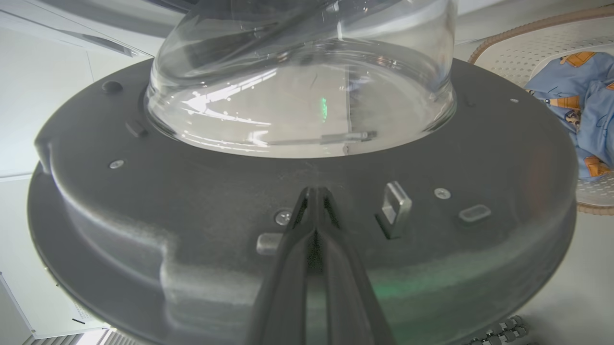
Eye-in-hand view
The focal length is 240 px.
<question>Estimate the true distance between the point at (545,52) and the point at (560,54). Report lengths in cm.</question>
<answer>2.1</answer>
<question>Based on this photo, what's the distance between the point at (531,72) and the point at (548,76) (cm)?</question>
<answer>2.6</answer>
<question>How far is the point at (560,54) from me, looking through this camera (cm)?</question>
<answer>31.8</answer>
<question>distance from camera to the point at (552,92) (cm)?</question>
<answer>35.9</answer>
